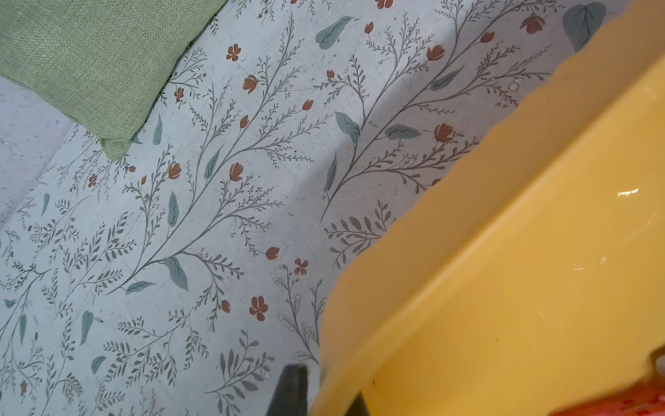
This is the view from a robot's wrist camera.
**Less than 250 mm from the camera: is that where the surface at (111, 216) is? (Y/N)**
N

**Less than 200 mm from the camera: is that where the surface at (657, 217) is? (Y/N)**
Y

**Less than 110 mm from the camera: is that where the surface at (417, 125) is? (Y/N)**
N

**Less than 470 mm from the camera: is that where the surface at (331, 178) is? (Y/N)**
Y

**Less than 83 mm from the camera: is that where the surface at (649, 213) is? (Y/N)**
N

**Less than 240 mm from the camera: is that where the surface at (563, 349) is? (Y/N)**
Y

